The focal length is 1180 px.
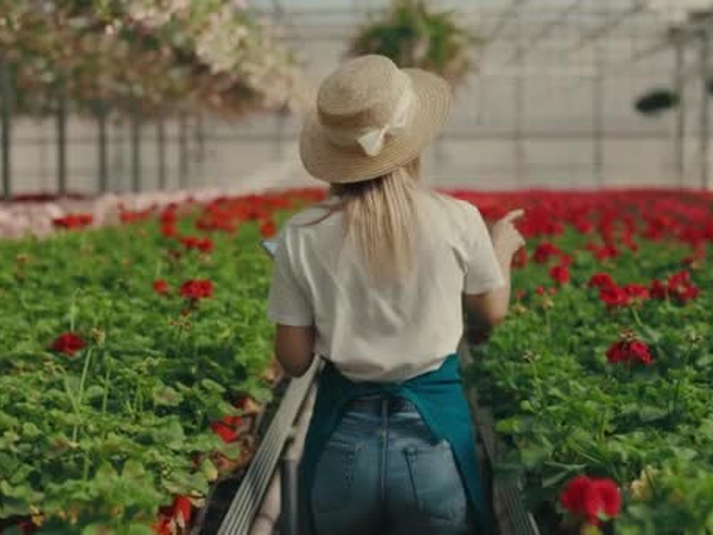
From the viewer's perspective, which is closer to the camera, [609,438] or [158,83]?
[609,438]

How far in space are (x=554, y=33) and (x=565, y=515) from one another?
23.8m

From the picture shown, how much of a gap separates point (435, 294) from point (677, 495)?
0.55 meters

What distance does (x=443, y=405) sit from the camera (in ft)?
7.08

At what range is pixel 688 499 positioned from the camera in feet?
5.75

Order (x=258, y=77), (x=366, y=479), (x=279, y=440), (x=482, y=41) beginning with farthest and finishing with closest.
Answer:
1. (x=482, y=41)
2. (x=258, y=77)
3. (x=279, y=440)
4. (x=366, y=479)

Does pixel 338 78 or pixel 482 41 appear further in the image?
pixel 482 41

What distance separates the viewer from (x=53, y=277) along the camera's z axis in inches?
181

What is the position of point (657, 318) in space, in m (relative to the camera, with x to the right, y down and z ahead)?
(0.96, 0.16, 3.77)

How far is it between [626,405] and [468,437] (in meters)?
0.48

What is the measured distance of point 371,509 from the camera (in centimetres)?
206

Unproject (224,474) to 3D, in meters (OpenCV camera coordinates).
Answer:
(-0.36, 0.56, 3.19)

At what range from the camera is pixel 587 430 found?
7.66ft

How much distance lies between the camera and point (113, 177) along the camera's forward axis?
28.2 m

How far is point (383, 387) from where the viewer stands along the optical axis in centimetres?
212

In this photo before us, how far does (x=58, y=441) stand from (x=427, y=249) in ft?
2.41

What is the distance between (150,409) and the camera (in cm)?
277

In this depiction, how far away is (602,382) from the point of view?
2892 millimetres

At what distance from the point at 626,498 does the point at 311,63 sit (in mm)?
24588

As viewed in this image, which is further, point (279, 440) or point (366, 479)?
point (279, 440)

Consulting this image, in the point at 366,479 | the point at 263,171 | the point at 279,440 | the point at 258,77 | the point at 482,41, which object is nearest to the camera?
the point at 366,479

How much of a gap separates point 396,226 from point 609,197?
1145 centimetres

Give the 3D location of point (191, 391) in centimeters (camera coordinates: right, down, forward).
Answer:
(-39, 29, 276)
